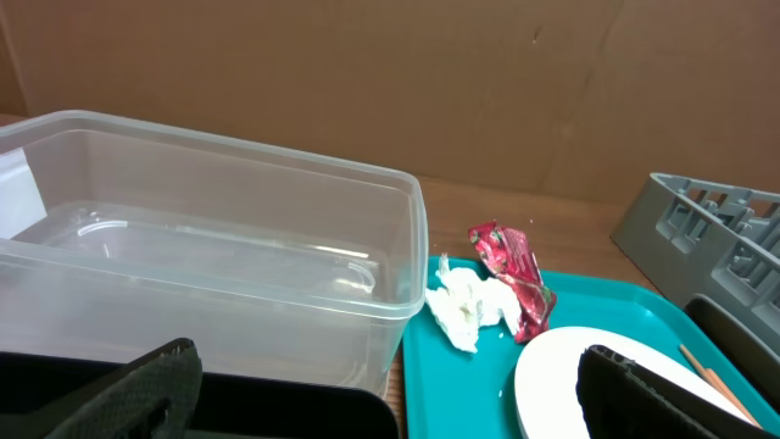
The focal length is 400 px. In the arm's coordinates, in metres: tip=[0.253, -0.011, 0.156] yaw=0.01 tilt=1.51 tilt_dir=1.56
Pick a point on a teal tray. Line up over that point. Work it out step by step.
Teal tray: pixel (456, 379)
Going straight down, the gripper lands: below the image
Offset right in the image ~ 0.085 m
Offset up in the image ~ 0.133 m
Image right, in the arm's axes = (cos(yaw), sin(yaw)) = (cos(0.01), sin(0.01)) = (1.000, 0.010)
Image up, in the arm's axes = (-sin(yaw), cos(yaw)) = (-0.010, 1.000)
Move = offset right * image right + offset up * image up = 0.085 * (1.000, 0.010) + 0.133 * (-0.010, 1.000) = (0.084, 0.134) m
New position = tip + move = (0.253, -0.011) + (0.084, 0.134) = (0.337, 0.123) m
Length of the move = sqrt(0.084**2 + 0.134**2) = 0.158 m
Lined up before the move (within 0.02 m)? 0.158 >= 0.02, so no
